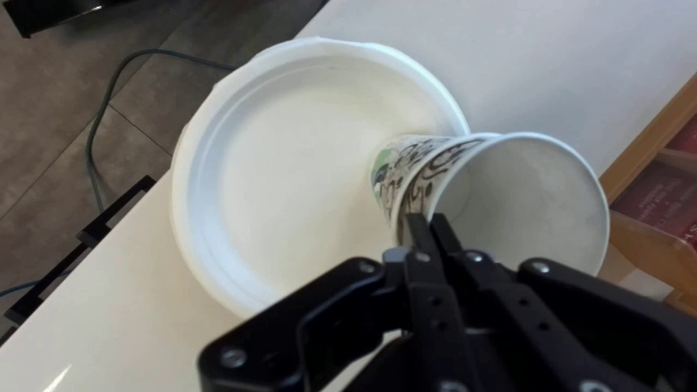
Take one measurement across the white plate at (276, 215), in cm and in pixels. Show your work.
Real size ≈ 21.3 cm
Edge pixels: (209, 293), (390, 48)
Size in pixels = √((390 - 209)² + (293 - 48)²) = 305 px
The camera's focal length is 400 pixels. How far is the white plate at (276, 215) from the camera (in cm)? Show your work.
Distance = focal length · real size / size in pixels = 400 · 21.3 / 305 = 27.9 cm
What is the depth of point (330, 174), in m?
0.301
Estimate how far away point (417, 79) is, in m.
0.278
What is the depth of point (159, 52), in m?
1.012
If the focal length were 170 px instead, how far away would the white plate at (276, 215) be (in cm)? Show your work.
Distance = focal length · real size / size in pixels = 170 · 21.3 / 305 = 11.9 cm
